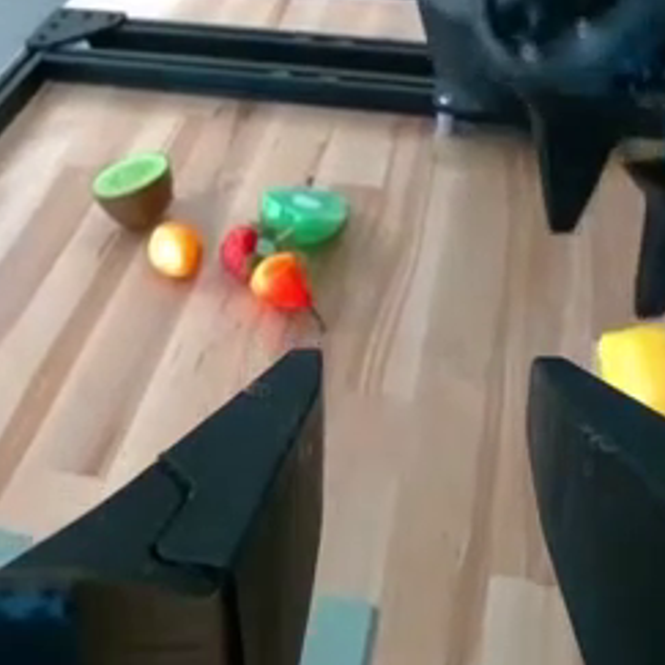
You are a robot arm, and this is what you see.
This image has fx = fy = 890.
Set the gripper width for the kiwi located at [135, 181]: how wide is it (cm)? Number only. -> 4.5
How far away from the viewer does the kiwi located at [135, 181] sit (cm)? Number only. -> 53.1
